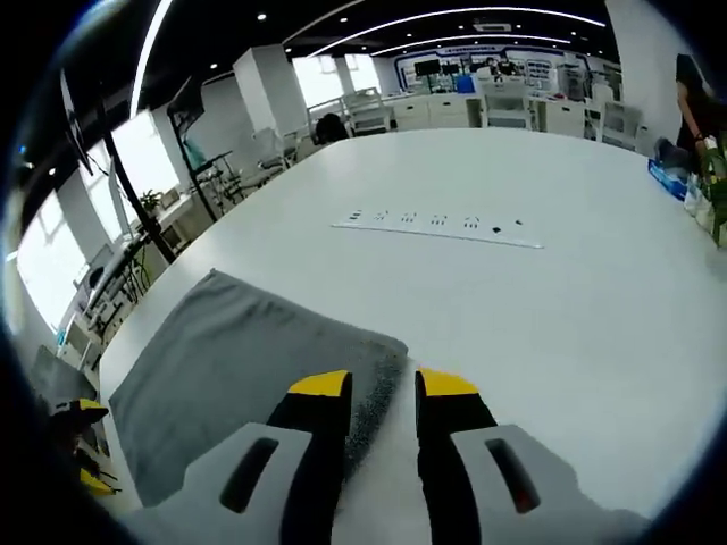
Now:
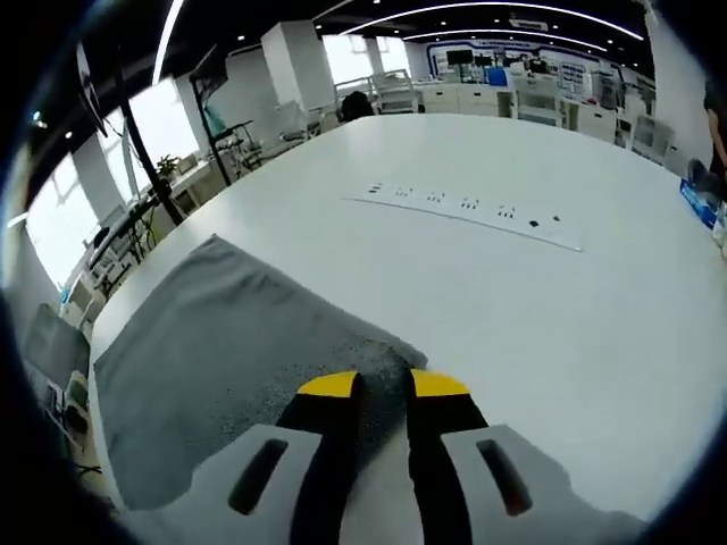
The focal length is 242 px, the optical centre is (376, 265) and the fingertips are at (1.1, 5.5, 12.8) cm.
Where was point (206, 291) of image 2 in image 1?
[212, 323]
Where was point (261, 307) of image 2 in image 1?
[267, 331]
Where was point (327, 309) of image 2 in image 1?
[328, 324]
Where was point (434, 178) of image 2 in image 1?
[409, 196]
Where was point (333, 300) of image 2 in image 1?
[332, 316]
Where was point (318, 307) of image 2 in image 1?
[319, 323]
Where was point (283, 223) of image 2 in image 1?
[276, 253]
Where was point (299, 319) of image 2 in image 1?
[302, 337]
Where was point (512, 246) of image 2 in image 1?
[485, 255]
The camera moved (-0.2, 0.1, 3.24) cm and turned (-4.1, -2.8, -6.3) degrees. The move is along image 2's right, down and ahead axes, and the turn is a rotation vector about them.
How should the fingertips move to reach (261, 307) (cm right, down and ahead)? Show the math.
In image 1: (267, 331)
Lens distortion: too large to triangulate
Estimated depth ~ 19.5 cm
Right of the camera ~ -10.2 cm
Down from the camera ~ 3.7 cm
Offset = (right, down, depth) - fingertips = (-10.2, 3.7, 19.5) - (1.1, 5.5, 12.8) = (-11.3, -1.8, 6.7) cm
Is that point where the fingertips would close? no
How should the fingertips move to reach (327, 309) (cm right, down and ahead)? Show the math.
In image 1: (328, 324)
Lens distortion: small
Without the rotation = (328, 324) rotated by (4.1, 2.8, 6.3) degrees = (336, 301)
Shift in x = 336 - 327 = 9 px, too small to triangulate
Estimated depth ~ 17.8 cm
Right of the camera = (x - centre x) * depth / focal length = (327 - 376) * 17.8 / 242 = -3.6 cm
Down from the camera = (y - centre y) * depth / focal length = (309 - 265) * 17.8 / 242 = 3.2 cm
Offset = (right, down, depth) - fingertips = (-3.6, 3.2, 17.8) - (1.1, 5.5, 12.8) = (-4.7, -2.3, 5.0) cm
Is that point where the fingertips would close? no
